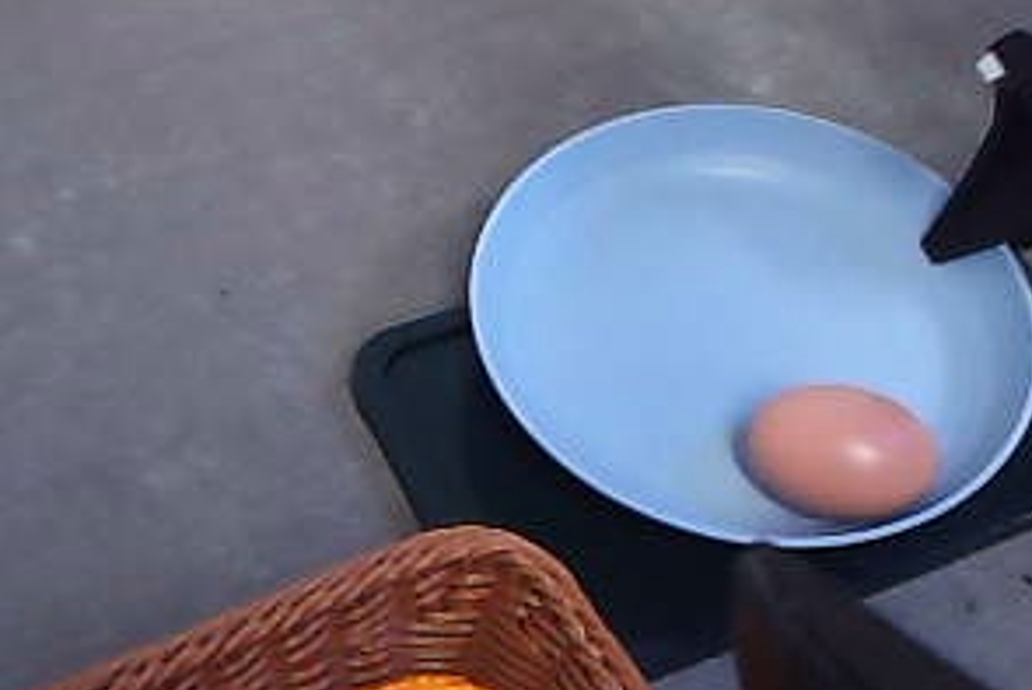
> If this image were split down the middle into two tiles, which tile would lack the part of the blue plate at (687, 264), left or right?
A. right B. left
B
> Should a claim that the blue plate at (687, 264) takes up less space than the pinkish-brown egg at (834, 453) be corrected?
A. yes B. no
A
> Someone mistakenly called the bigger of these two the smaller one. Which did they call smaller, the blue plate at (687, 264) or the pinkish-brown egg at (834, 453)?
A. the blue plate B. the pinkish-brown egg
A
